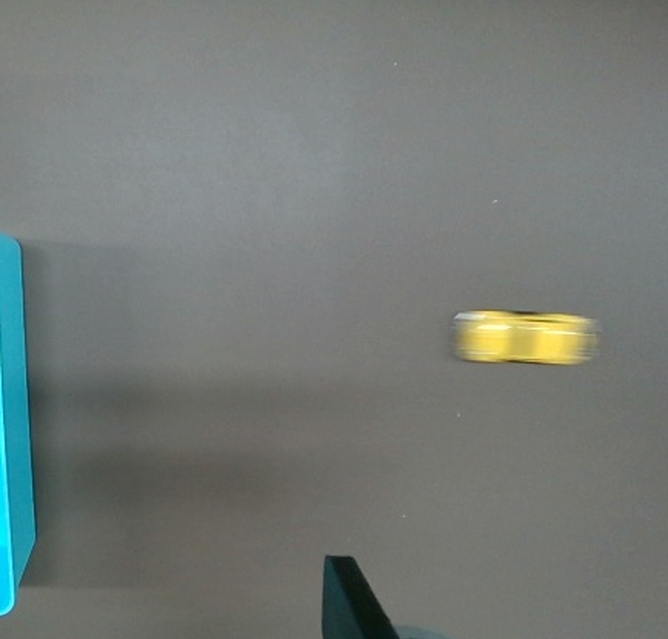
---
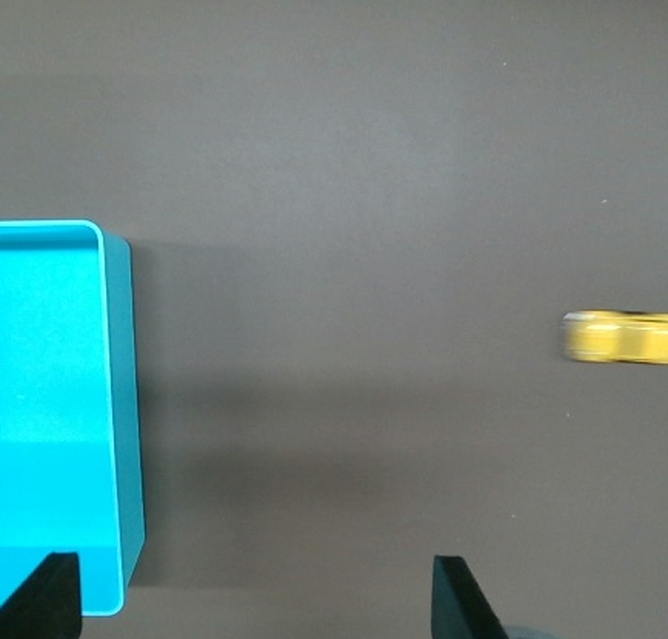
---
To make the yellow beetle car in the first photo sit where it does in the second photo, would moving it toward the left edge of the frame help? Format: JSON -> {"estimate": "no"}
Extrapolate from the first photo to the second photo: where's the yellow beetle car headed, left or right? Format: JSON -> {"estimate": "right"}
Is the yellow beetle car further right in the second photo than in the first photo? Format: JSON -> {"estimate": "yes"}
